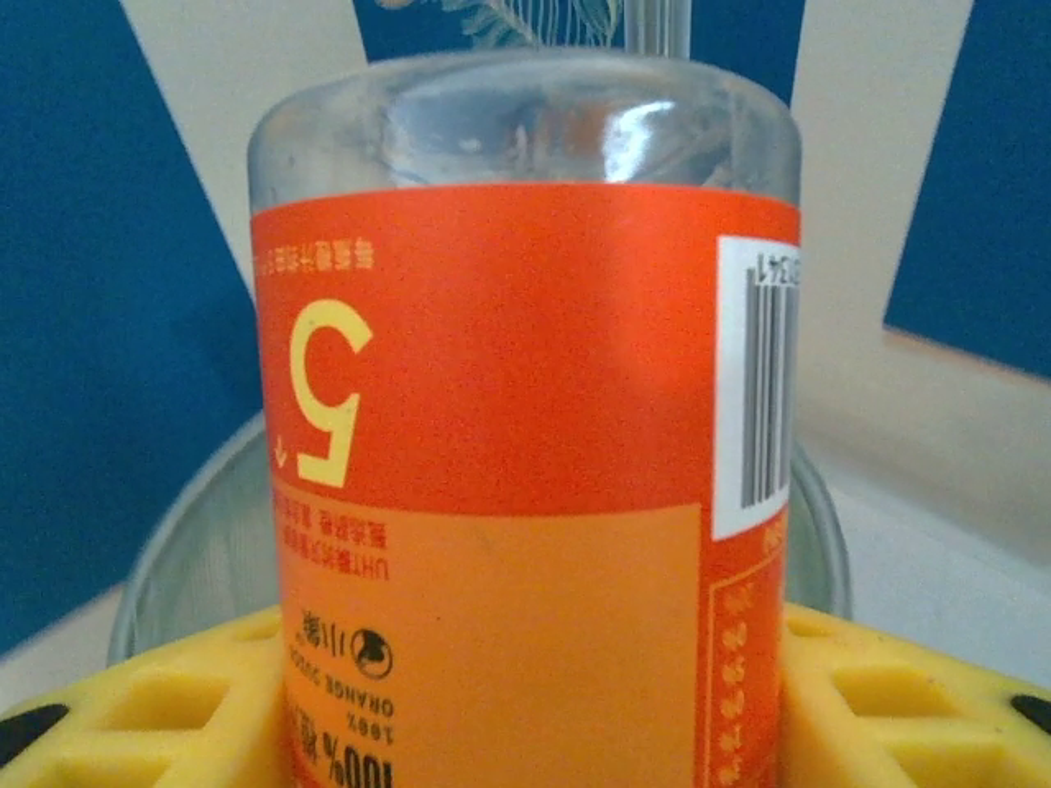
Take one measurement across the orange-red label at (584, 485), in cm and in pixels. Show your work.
Actual size ~ 5.0 cm
Opposite edges: (275, 485), (785, 485)
Size in the image = 785 - 275 = 510 px
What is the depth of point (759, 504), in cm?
6.1
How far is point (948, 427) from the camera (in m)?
0.554
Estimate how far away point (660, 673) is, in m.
0.056
